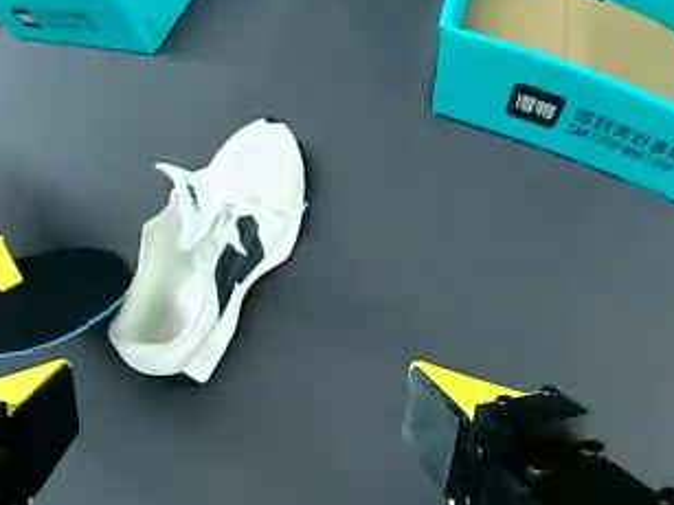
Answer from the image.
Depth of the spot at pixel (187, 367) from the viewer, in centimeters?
42.9
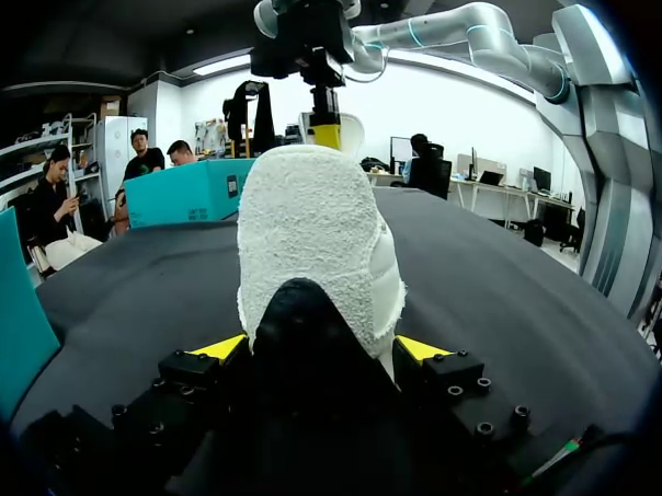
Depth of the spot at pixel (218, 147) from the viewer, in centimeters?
302.1
